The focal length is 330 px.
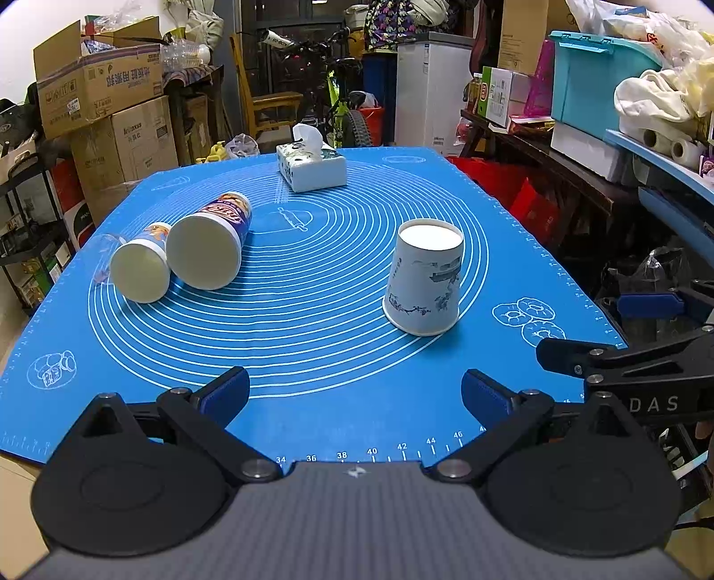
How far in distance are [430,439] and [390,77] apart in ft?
7.632

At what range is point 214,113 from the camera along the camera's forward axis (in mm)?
1688

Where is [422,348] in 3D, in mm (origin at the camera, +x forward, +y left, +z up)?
(266, -53, -46)

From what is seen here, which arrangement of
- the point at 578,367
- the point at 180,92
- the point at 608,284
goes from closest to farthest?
the point at 578,367 → the point at 608,284 → the point at 180,92

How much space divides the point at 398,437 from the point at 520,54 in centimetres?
123.6

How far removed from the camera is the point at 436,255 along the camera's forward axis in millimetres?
236

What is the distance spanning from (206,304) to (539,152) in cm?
91.2

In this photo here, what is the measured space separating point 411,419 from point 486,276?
0.632 ft

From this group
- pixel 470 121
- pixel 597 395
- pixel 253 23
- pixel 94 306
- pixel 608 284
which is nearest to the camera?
pixel 597 395

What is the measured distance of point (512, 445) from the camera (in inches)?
2.55

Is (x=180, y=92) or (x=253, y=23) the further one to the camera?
(x=253, y=23)

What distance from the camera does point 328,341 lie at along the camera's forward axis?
271mm

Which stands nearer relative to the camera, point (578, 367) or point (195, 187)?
point (578, 367)

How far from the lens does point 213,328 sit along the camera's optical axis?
0.281 metres

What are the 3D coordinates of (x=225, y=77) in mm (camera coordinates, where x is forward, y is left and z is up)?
(1745, 871, 1409)

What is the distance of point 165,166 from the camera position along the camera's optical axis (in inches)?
44.30

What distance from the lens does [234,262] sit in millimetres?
306

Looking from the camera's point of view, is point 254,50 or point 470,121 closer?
point 470,121

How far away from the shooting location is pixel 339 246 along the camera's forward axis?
1.265 ft

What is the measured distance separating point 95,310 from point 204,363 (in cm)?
18.1

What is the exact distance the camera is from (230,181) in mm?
564

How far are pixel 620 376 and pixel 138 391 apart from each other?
0.310 m

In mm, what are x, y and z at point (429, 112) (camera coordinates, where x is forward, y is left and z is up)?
(1427, -348, 867)
